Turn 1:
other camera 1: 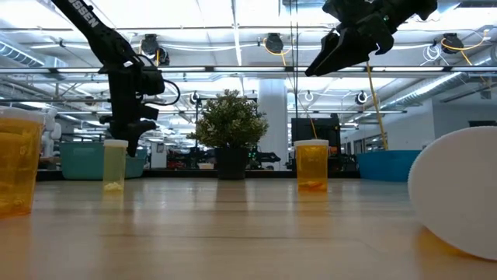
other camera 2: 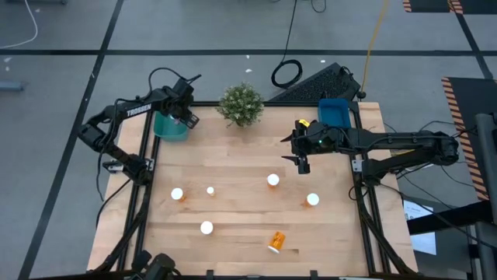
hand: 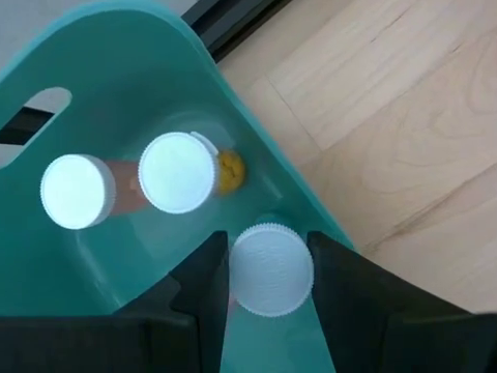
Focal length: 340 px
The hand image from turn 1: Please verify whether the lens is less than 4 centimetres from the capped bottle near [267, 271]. No
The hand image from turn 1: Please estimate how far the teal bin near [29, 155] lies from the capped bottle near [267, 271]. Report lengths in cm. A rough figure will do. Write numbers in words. Ten centimetres
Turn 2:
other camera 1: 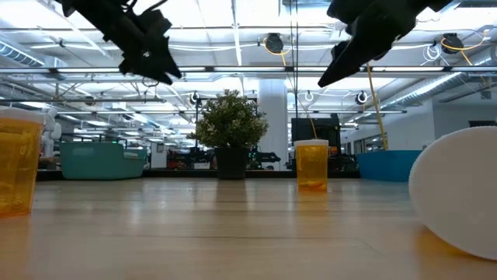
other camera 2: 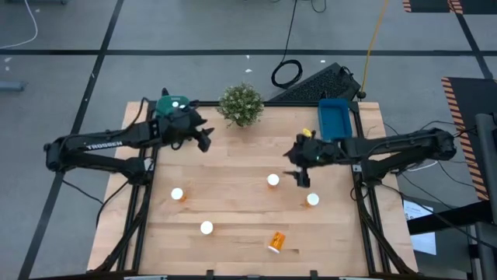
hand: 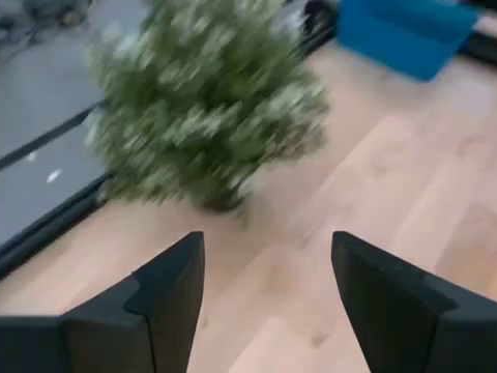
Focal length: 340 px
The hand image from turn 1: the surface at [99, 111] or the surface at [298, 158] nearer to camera The surface at [99, 111]
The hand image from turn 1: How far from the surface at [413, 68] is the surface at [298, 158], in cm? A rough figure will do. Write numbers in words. Six centimetres
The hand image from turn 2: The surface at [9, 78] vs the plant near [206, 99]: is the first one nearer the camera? No
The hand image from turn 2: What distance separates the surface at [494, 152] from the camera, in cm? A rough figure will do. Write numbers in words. Forty-three centimetres
